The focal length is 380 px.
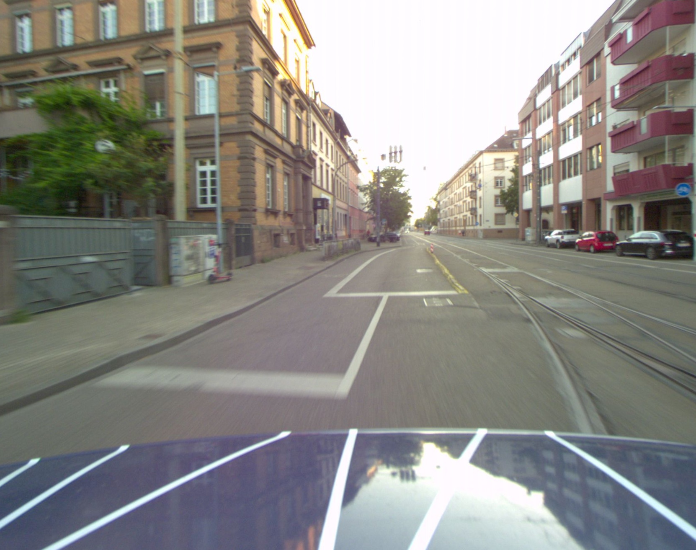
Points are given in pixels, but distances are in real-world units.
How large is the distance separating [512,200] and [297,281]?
2086 inches

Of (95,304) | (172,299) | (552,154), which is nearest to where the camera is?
(95,304)

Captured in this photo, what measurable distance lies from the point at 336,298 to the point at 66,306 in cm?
580

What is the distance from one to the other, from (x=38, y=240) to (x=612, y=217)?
103ft

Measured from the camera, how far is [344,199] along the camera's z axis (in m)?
45.7

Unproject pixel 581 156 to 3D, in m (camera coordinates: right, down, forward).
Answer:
(19.68, -10.09, 31.07)

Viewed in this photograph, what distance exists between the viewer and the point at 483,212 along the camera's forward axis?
216 ft

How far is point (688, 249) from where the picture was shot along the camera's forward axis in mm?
17474

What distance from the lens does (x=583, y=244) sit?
85.5ft

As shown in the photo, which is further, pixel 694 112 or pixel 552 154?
pixel 552 154

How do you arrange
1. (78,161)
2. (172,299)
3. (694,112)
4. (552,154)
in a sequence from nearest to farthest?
1. (172,299)
2. (78,161)
3. (694,112)
4. (552,154)

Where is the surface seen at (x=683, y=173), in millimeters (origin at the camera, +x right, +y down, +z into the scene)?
(16856, -5125, 18487)

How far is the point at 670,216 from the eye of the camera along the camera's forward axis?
2625 cm

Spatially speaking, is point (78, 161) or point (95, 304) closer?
point (95, 304)

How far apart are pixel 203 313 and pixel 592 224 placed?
31.5m

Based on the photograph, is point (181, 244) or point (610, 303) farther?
point (181, 244)

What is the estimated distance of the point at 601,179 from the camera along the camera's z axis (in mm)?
27597

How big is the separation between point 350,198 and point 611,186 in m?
34.5

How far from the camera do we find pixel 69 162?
13.6 m

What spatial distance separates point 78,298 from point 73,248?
104 centimetres

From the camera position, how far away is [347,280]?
1402 centimetres

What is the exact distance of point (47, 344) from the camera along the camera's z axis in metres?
6.04

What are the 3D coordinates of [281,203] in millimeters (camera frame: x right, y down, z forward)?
(-3754, -4061, 21223)
